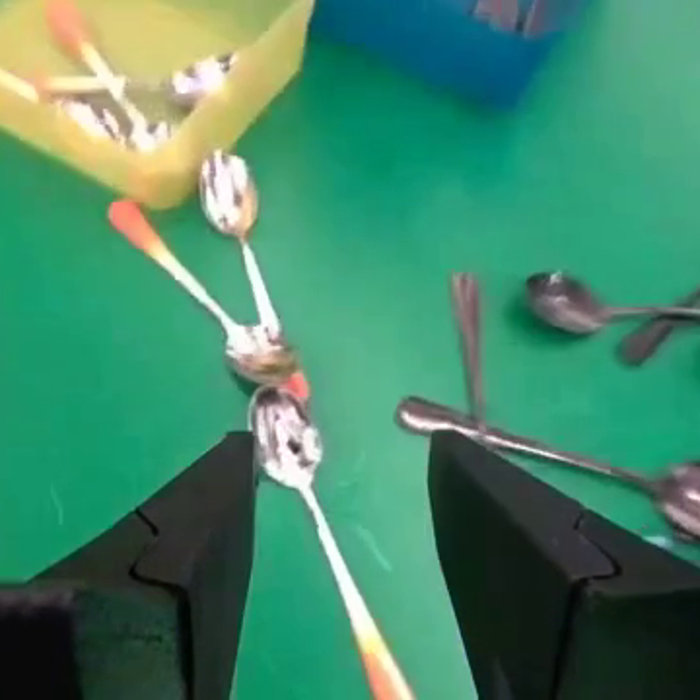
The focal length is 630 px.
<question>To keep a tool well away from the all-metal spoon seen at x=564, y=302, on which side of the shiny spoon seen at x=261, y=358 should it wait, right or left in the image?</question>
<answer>Left.</answer>
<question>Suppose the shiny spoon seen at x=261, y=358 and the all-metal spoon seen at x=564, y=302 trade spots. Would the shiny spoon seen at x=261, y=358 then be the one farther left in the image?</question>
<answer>No.</answer>
